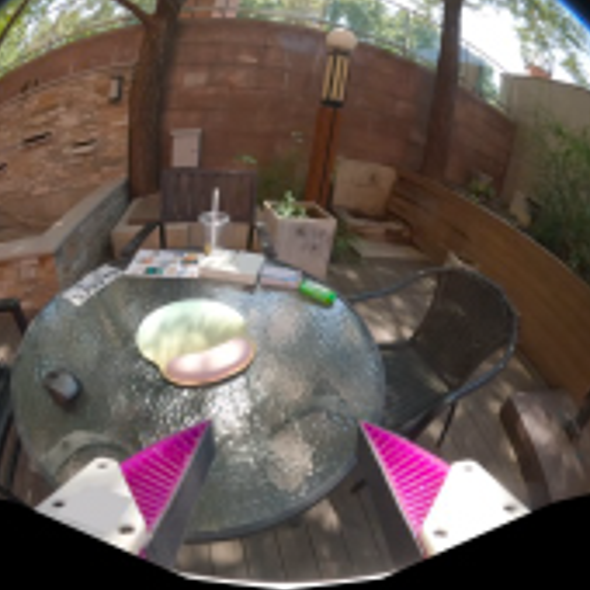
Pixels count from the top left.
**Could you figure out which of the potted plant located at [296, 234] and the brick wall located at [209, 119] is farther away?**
the brick wall

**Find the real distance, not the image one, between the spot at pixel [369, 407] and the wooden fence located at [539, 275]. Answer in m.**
~2.325 m

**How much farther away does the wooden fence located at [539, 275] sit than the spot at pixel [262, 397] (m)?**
~1.360 m

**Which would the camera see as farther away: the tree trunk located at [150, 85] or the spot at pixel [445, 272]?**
the tree trunk located at [150, 85]

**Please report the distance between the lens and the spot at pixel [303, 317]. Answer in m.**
~0.683 m

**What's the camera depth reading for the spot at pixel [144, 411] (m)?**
~0.411 m

